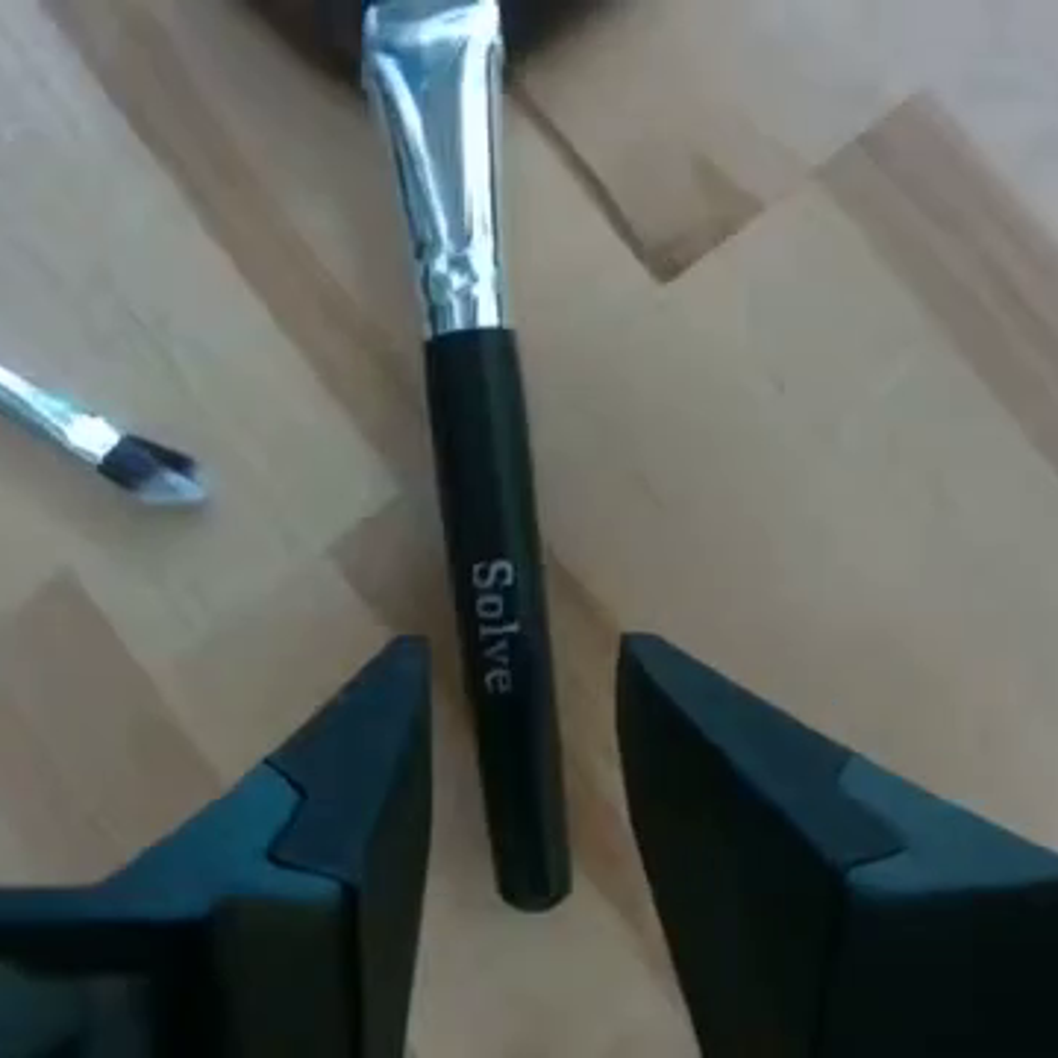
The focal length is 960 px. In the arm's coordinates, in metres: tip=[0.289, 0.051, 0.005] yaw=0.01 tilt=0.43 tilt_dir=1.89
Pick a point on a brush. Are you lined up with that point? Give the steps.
Brush: at (145, 468)
Where the gripper would land: (544, 677)
Offset right in the picture ≈ -0.051 m
Offset up in the picture ≈ 0.026 m
Picture right, in the arm's axes = (cos(yaw), sin(yaw)) = (cos(0.01), sin(0.01)) = (1.000, 0.010)
Picture up, in the arm's axes = (-sin(yaw), cos(yaw)) = (-0.010, 1.000)
Move = offset right × picture right + offset up × picture up = -0.051 × (1.000, 0.010) + 0.026 × (-0.010, 1.000) = (-0.051, 0.025) m
Target = tip + move = (0.289, 0.051) + (-0.051, 0.025) = (0.238, 0.076) m
Length of the move = √((-0.051)² + 0.025²) = 0.057 m
Lined up (within 0.02 m)? 0.057 ≥ 0.02, so no
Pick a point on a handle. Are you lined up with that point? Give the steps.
Handle: at (477, 407)
Where the gripper would land: (544, 677)
Offset right in the picture ≈ -0.007 m
Offset up in the picture ≈ 0.031 m
Picture right, in the arm's axes = (cos(yaw), sin(yaw)) = (cos(0.01), sin(0.01)) = (1.000, 0.010)
Picture up, in the arm's axes = (-sin(yaw), cos(yaw)) = (-0.010, 1.000)
Move = offset right × picture right + offset up × picture up = -0.007 × (1.000, 0.010) + 0.031 × (-0.010, 1.000) = (-0.007, 0.031) m
Target = tip + move = (0.289, 0.051) + (-0.007, 0.031) = (0.282, 0.082) m
Length of the move = √((-0.007)² + 0.031²) = 0.032 m
Lined up (within 0.02 m)? 0.032 ≥ 0.02, so no
